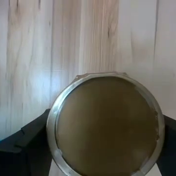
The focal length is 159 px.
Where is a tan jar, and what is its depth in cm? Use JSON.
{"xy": [105, 124], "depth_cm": 8.0}
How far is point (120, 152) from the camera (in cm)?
7.9
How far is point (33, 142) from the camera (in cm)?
6.5
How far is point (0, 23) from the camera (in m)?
0.193
